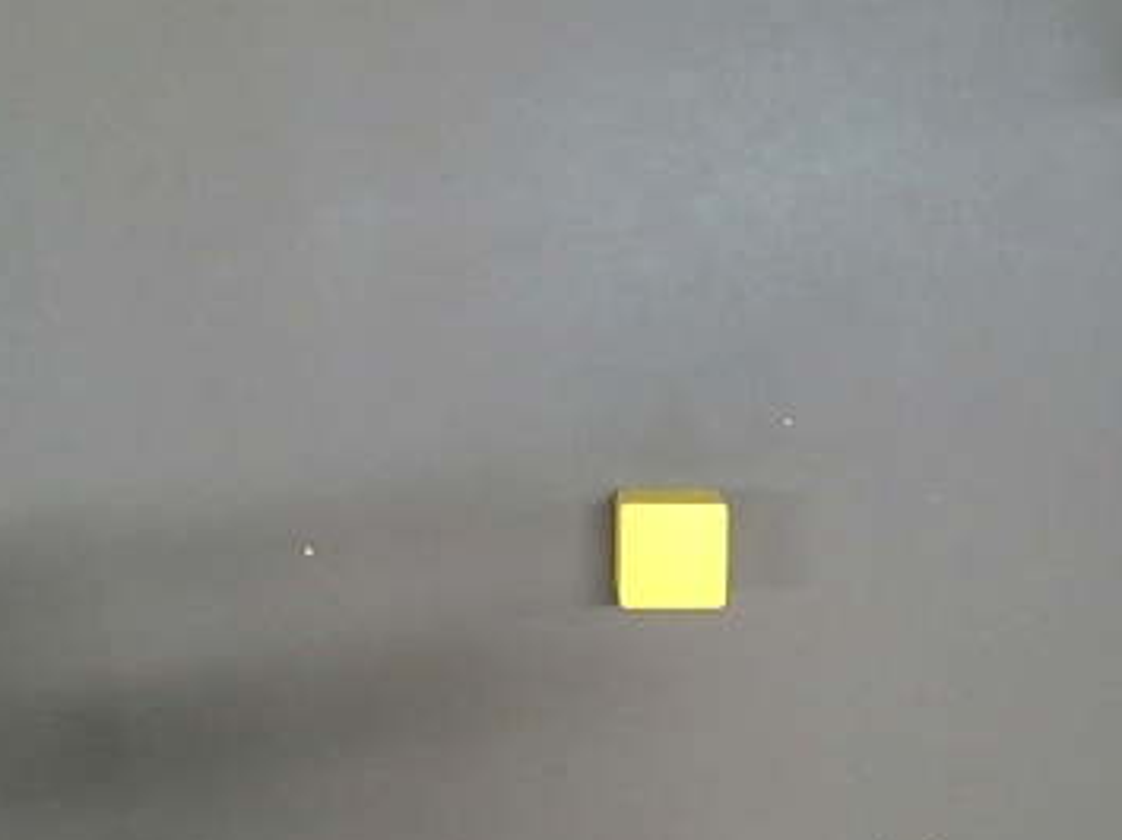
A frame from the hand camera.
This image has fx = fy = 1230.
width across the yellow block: 0.052 m.
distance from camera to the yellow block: 0.571 m.
